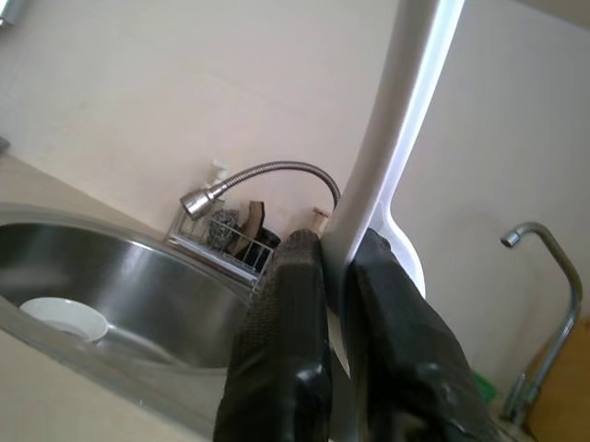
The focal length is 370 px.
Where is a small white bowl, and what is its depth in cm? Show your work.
Position in the image: (70, 317)
Opposite edges: (31, 300), (106, 331)
Span in pixels = √((106 - 31)² + (331 - 300)²) = 81 px
Actual span ≈ 11.3 cm
Distance from the camera = focal length · actual span / span in pixels = 370 · 11.3 / 81 = 51.6 cm
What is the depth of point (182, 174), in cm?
79.2
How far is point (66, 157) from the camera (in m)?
0.832
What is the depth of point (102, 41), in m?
0.841
